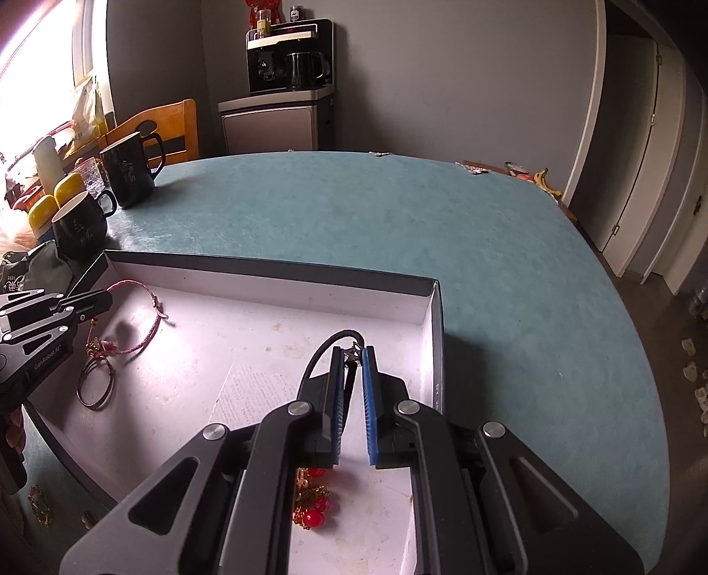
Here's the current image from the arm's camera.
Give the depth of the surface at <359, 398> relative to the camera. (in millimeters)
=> 144 millimeters
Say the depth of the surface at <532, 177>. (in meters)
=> 0.841 meters
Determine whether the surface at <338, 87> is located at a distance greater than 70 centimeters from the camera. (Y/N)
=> Y
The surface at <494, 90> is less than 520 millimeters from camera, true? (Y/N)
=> N
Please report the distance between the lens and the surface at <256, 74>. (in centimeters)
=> 92.5 centimeters
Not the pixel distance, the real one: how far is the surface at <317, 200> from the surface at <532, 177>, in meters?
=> 1.000 meters
